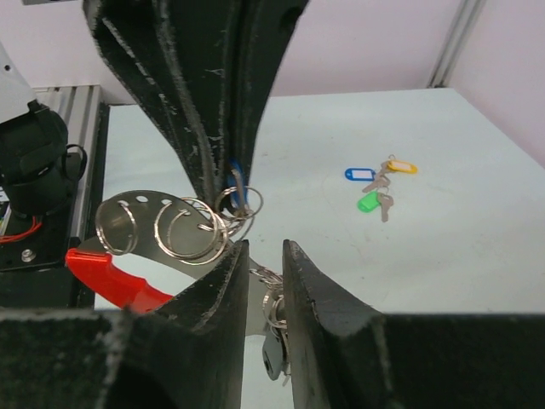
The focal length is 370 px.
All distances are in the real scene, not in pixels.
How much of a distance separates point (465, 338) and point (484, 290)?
477 mm

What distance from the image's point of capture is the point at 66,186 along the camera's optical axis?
0.458m

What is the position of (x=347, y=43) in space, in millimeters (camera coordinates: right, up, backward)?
(153, 327, -742)

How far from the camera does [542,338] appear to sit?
0.033 meters

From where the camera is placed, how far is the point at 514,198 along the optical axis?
0.561 meters

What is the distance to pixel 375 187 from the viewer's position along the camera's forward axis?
1.796ft

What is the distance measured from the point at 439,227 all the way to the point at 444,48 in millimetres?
495

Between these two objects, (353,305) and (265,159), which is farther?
(265,159)

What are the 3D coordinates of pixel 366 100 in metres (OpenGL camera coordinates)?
(0.186, 0.205, -0.728)

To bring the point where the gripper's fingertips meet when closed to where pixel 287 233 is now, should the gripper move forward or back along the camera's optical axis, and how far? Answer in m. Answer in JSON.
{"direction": "forward", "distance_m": 0.322}

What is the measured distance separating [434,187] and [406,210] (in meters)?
0.077

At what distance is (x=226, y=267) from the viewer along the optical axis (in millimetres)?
109

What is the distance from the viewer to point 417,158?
2.003 ft

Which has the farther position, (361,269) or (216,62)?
(361,269)

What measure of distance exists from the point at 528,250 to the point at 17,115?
0.623 metres

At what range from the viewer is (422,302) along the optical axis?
16.53 inches

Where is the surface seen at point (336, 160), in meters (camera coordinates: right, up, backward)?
(0.102, 0.070, -0.586)

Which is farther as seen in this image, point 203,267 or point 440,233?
point 440,233

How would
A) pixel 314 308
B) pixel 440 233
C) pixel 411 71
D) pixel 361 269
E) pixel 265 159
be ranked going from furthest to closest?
pixel 411 71 → pixel 265 159 → pixel 440 233 → pixel 361 269 → pixel 314 308

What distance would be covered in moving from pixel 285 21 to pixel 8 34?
0.700 m

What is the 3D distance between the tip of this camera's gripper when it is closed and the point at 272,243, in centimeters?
31.1

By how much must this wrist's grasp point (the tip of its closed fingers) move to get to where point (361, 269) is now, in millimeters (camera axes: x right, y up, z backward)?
(110, -61, -294)

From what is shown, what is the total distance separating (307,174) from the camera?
55.8 cm

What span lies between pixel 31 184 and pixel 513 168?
70.6 cm

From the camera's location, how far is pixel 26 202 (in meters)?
0.412

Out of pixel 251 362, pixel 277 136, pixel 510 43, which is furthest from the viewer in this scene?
pixel 510 43

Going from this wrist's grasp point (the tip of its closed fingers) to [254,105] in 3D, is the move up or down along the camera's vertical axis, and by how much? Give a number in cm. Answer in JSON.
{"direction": "up", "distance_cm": 4.9}
